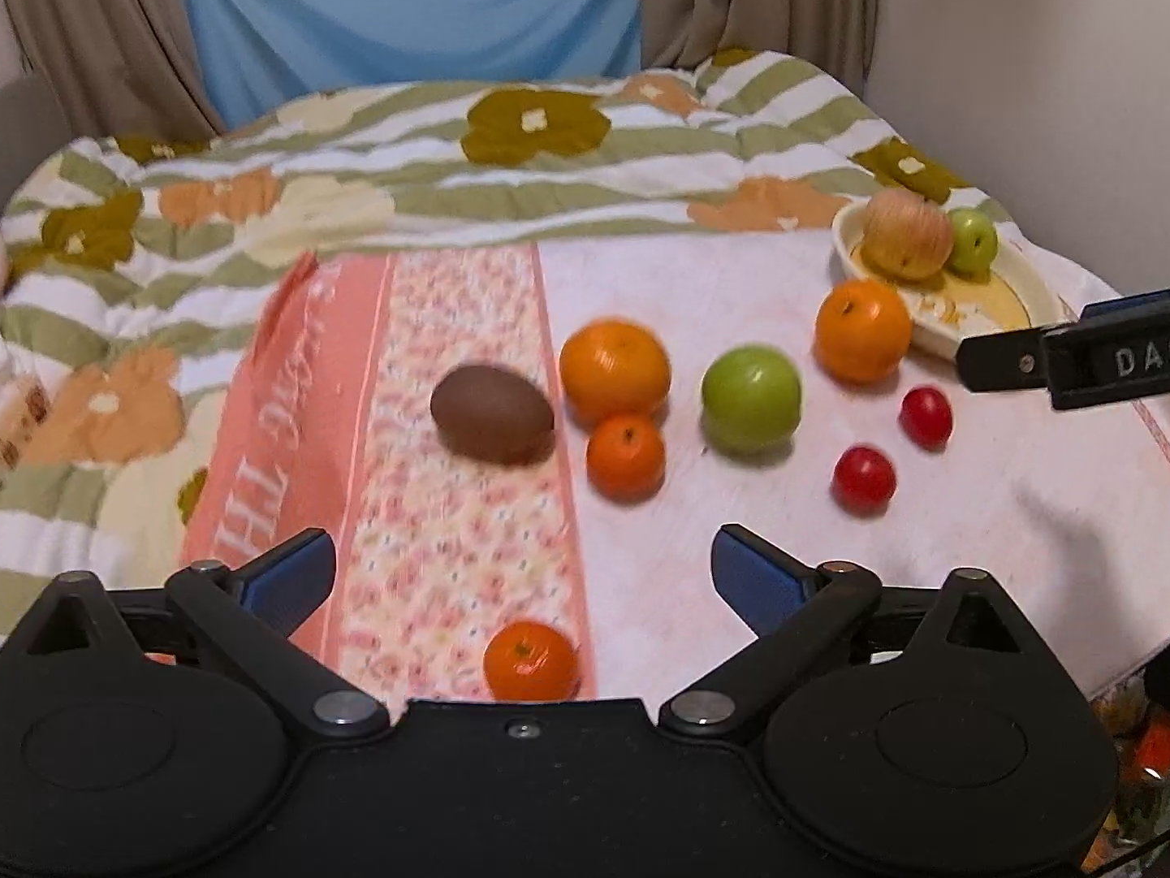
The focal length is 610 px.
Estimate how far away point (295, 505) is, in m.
0.273
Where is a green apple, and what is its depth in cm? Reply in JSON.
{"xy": [753, 383], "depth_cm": 27.7}
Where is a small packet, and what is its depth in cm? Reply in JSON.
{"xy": [14, 401], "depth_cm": 54.8}
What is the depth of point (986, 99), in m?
0.886
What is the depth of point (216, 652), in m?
0.072
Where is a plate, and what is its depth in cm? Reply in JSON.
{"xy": [947, 306], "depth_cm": 36.7}
